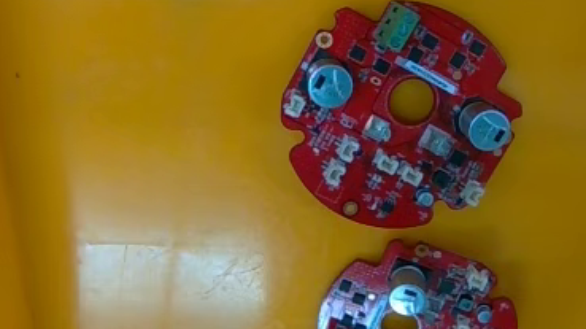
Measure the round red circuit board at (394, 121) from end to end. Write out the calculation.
Physical size ≈ 9.0 cm
Edge pixels: (344, 214), (453, 14)
Size in the image = √((453 - 344)² + (214 - 14)²) = 228 px
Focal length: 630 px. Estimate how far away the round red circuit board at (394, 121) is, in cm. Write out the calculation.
Depth = focal length · physical size / size in the image = 630 · 9.0 / 228 = 24.9 cm
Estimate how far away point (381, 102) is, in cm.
24.3
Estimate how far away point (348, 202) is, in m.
0.253
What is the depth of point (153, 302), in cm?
28.6
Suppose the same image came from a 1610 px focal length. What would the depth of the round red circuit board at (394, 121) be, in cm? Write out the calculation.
Depth = focal length · physical size / size in the image = 1610 · 9.0 / 228 = 63.6 cm
